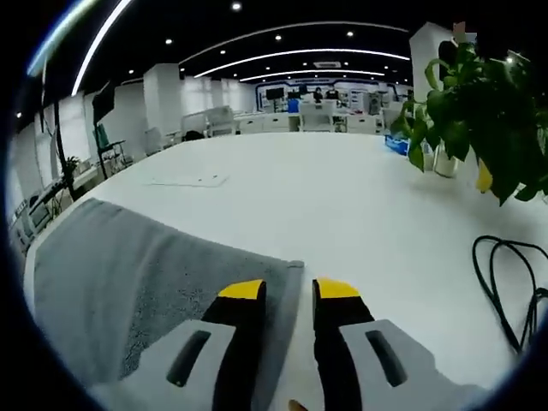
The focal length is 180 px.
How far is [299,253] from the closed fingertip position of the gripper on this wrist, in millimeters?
44

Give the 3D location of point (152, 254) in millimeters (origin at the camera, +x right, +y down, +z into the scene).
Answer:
(-156, 66, 168)

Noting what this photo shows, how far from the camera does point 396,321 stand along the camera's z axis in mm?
93

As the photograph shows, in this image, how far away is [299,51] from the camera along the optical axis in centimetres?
365.6

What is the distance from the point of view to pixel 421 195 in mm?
244

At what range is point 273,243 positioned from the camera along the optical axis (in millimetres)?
185

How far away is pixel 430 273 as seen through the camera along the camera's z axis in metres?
0.12

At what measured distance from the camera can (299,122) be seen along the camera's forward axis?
2587mm

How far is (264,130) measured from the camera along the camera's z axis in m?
2.54

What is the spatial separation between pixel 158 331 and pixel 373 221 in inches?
9.92

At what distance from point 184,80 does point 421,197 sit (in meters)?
6.09

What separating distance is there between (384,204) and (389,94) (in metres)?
6.40

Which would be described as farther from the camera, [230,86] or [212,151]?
[230,86]

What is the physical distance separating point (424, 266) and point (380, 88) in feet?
22.14

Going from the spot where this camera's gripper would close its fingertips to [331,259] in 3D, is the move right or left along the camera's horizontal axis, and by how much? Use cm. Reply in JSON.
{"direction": "right", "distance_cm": 3.4}

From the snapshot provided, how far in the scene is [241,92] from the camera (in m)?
5.38

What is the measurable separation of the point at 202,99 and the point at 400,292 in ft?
20.73

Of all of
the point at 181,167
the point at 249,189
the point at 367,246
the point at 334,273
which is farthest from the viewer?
the point at 181,167

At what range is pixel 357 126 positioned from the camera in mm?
2159

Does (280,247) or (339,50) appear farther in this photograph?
(339,50)

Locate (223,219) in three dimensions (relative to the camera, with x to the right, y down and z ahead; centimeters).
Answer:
(-7.8, 2.6, 22.9)

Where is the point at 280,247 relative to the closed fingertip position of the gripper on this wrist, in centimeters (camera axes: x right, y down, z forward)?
(-1.4, -0.8, 5.2)

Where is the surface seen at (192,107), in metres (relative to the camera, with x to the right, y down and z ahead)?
(-2.760, -2.799, 4.471)

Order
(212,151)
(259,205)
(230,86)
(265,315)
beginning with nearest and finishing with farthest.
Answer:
(265,315) → (259,205) → (212,151) → (230,86)

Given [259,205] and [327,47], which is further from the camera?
[327,47]

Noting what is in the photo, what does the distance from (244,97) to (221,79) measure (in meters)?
1.25

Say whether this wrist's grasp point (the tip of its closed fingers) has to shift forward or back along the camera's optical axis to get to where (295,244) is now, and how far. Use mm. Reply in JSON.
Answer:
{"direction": "forward", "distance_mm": 54}
